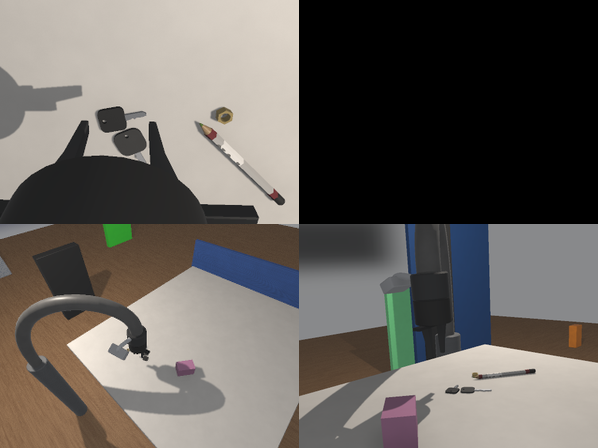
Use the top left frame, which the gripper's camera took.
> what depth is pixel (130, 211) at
It's 6.6 centimetres away.
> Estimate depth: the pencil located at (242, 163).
It's roughly 26.5 centimetres from the lens.
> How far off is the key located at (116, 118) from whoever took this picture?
Its depth is about 23.2 centimetres.
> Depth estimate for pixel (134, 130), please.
Approximately 24.1 centimetres.
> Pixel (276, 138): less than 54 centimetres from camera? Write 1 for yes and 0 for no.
1
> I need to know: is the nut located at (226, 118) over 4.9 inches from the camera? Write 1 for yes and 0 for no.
1
